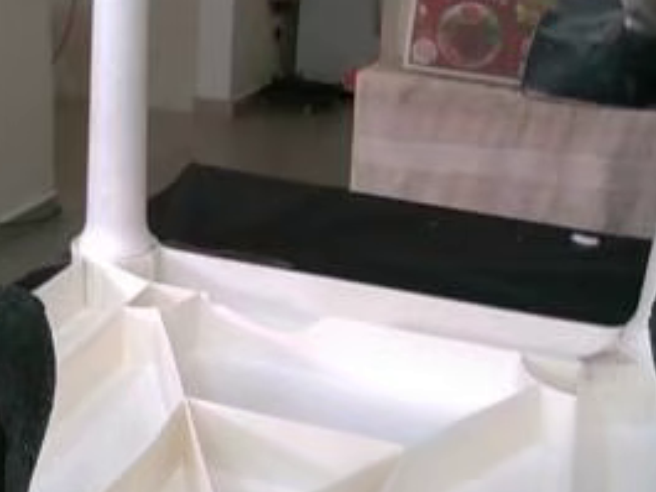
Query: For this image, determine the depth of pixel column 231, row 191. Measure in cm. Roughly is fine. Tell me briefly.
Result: Pixel column 231, row 191 lies at roughly 86 cm from the camera.
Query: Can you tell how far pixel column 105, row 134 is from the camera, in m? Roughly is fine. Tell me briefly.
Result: The camera is separated from pixel column 105, row 134 by 0.56 m.
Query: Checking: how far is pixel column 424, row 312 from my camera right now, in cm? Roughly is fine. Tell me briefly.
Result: Pixel column 424, row 312 sits 57 cm from the camera.
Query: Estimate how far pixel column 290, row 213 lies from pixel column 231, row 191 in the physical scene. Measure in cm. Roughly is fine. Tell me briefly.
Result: The estimated distance from pixel column 290, row 213 to pixel column 231, row 191 is 6 cm.
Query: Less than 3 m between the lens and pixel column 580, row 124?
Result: yes
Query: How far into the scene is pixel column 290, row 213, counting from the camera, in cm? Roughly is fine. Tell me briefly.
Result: The depth of pixel column 290, row 213 is 83 cm.
